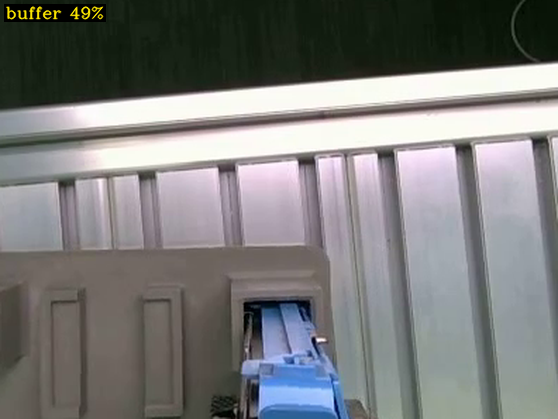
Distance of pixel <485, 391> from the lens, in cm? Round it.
29
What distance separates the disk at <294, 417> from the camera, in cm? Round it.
12
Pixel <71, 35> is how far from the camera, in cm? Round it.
106
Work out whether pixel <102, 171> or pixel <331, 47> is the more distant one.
pixel <331, 47>
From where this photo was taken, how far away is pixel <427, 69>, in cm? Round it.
112
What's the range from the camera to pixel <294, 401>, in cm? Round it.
13
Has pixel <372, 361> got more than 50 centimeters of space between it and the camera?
no
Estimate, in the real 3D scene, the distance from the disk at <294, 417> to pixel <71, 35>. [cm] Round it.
110
